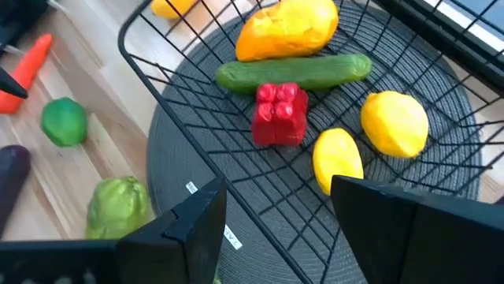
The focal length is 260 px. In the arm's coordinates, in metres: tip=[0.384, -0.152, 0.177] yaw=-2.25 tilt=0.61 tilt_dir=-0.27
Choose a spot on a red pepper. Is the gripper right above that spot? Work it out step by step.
Red pepper: at (280, 114)
Going straight down, the gripper lands at: (311, 191)
Error right in the picture ≈ -0.021 m
Error up in the picture ≈ 0.067 m
Picture right, in the arm's axes = (cos(yaw), sin(yaw)) = (cos(-2.25), sin(-2.25)) = (-0.628, -0.778)
Picture up, in the arm's axes = (-sin(yaw), cos(yaw)) = (0.778, -0.628)
Move = error right × picture right + error up × picture up = -0.021 × (-0.628, -0.778) + 0.067 × (0.778, -0.628) = (0.065, -0.026) m
New position = tip + move = (0.384, -0.152) + (0.065, -0.026) = (0.449, -0.178) m
Length of the move = √(0.065² + (-0.026)²) = 0.070 m
Lined up (within 0.02 m)? 0.070 ≥ 0.02, so no
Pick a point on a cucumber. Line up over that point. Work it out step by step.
Cucumber: at (295, 71)
Going straight down, the gripper lands at: (311, 191)
Error right in the picture ≈ -0.009 m
Error up in the picture ≈ 0.123 m
Picture right, in the arm's axes = (cos(yaw), sin(yaw)) = (cos(-2.25), sin(-2.25)) = (-0.628, -0.778)
Picture up, in the arm's axes = (-sin(yaw), cos(yaw)) = (0.778, -0.628)
Move = error right × picture right + error up × picture up = -0.009 × (-0.628, -0.778) + 0.123 × (0.778, -0.628) = (0.101, -0.070) m
New position = tip + move = (0.384, -0.152) + (0.101, -0.070) = (0.485, -0.222) m
Length of the move = √(0.101² + (-0.070)²) = 0.123 m
Lined up before moving (within 0.02 m)? 0.123 ≥ 0.02, so no
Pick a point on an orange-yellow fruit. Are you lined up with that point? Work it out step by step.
Orange-yellow fruit: at (287, 28)
Going straight down, the gripper lands at: (311, 191)
Error right in the picture ≈ -0.014 m
Error up in the picture ≈ 0.164 m
Picture right, in the arm's axes = (cos(yaw), sin(yaw)) = (cos(-2.25), sin(-2.25)) = (-0.628, -0.778)
Picture up, in the arm's axes = (-sin(yaw), cos(yaw)) = (0.778, -0.628)
Move = error right × picture right + error up × picture up = -0.014 × (-0.628, -0.778) + 0.164 × (0.778, -0.628) = (0.136, -0.092) m
New position = tip + move = (0.384, -0.152) + (0.136, -0.092) = (0.520, -0.244) m
Length of the move = √(0.136² + (-0.092)²) = 0.164 m
Lined up (within 0.02 m)? 0.164 ≥ 0.02, so no
